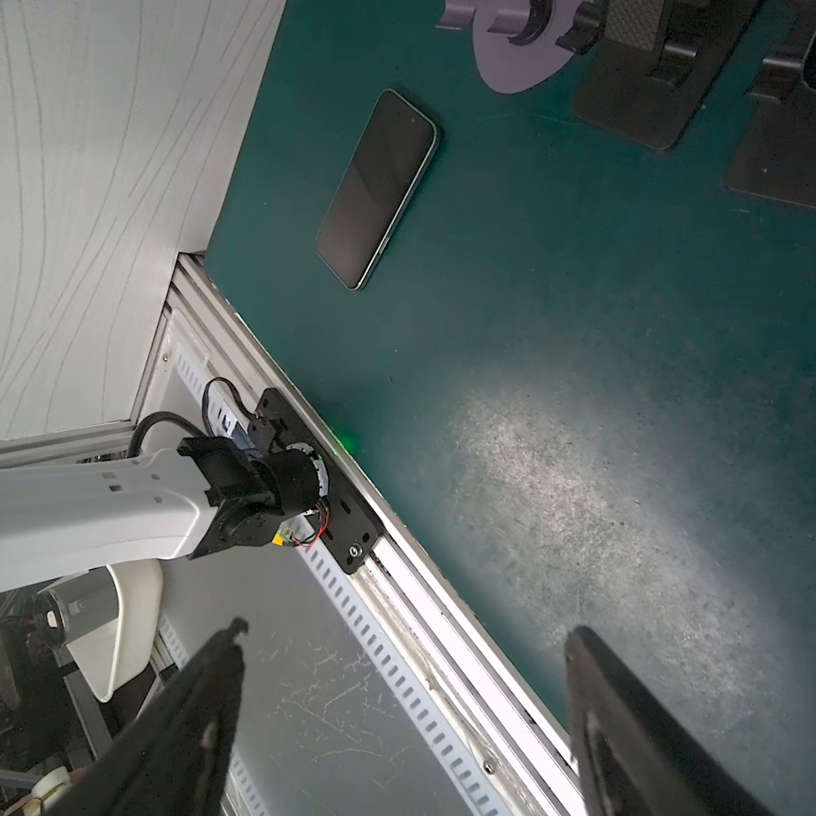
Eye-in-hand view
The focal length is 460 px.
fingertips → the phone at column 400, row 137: 0.371 metres
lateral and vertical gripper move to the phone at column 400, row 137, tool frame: 0.003 metres right and 0.094 metres up
